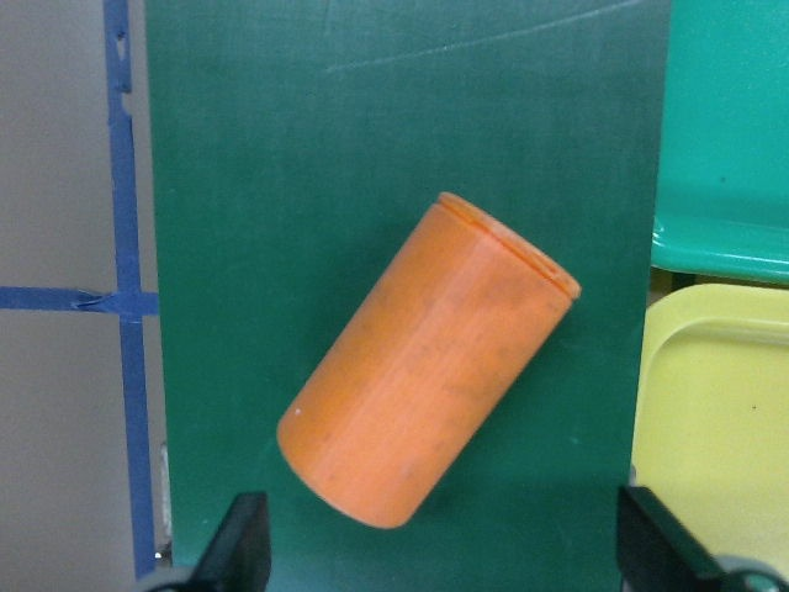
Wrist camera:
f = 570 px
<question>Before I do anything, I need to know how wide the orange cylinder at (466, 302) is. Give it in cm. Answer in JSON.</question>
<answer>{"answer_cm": 4.4}</answer>
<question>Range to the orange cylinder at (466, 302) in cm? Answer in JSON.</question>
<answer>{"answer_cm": 13.5}</answer>
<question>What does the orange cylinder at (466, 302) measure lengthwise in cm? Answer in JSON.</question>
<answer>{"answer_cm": 8.0}</answer>
